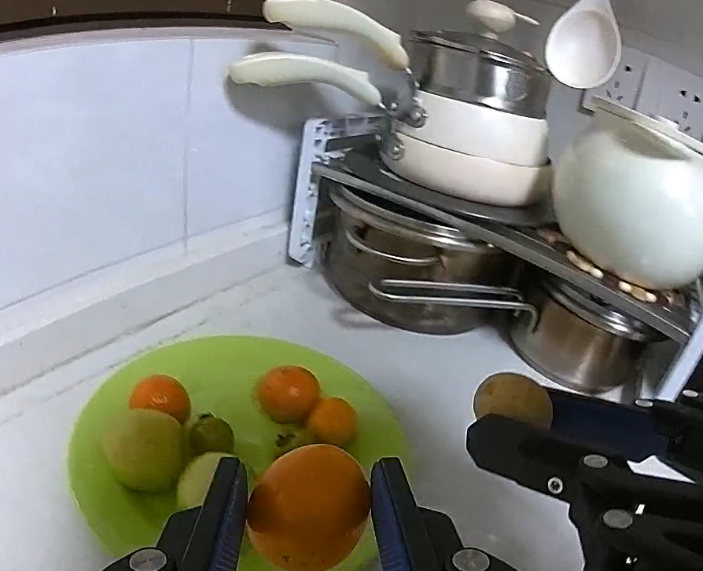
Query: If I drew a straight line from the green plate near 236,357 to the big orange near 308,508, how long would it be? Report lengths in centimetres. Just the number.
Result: 28.0
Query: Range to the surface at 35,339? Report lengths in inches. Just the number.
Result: 12.3
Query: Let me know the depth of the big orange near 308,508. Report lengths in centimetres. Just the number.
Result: 10.1
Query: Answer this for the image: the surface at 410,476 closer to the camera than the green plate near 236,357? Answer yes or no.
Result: yes
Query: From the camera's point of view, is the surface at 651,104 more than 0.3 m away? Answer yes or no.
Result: yes
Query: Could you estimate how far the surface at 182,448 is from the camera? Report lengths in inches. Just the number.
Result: 10.1
